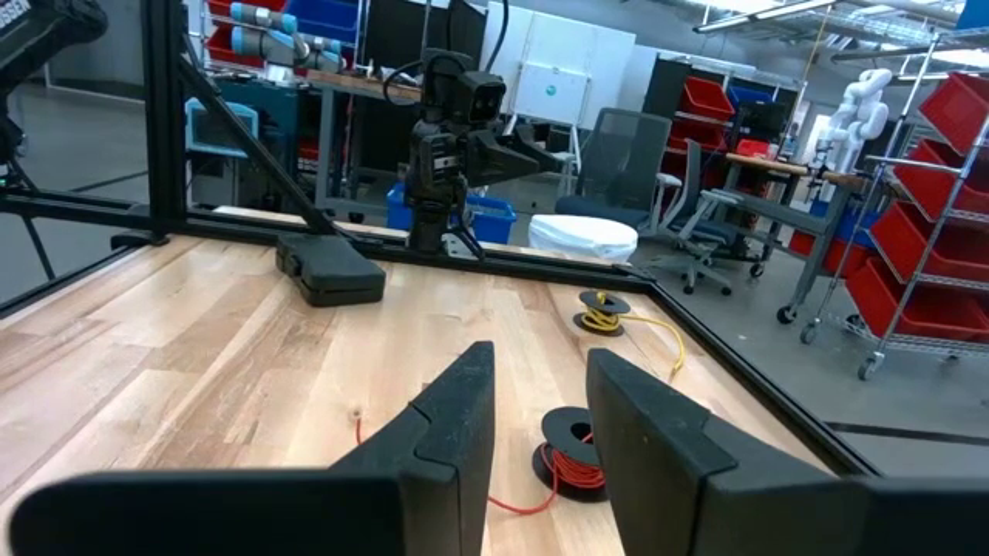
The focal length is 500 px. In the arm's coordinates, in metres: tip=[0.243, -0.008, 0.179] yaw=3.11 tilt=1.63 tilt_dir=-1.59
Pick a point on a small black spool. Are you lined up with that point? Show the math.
Small black spool: at (567, 419)
Spot straight below the gripper: below the image
Offset right in the image ≈ 0.066 m
Offset up in the image ≈ 0.233 m
Image right, in the arm's axes = (cos(yaw), sin(yaw)) = (cos(3.11), sin(3.11)) = (-1.000, 0.032)
Image up, in the arm's axes = (-sin(yaw), cos(yaw)) = (-0.032, -1.000)
Move = offset right * image right + offset up * image up = 0.066 * (-1.000, 0.032) + 0.233 * (-0.032, -1.000) = (-0.073, -0.231) m
New position = tip + move = (0.243, -0.008) + (-0.073, -0.231) = (0.170, -0.239) m
Distance to move = sqrt((-0.073)^2 + (-0.231)^2) = 0.242 m
Lined up (within 0.02 m)? 0.242 >= 0.02, so no
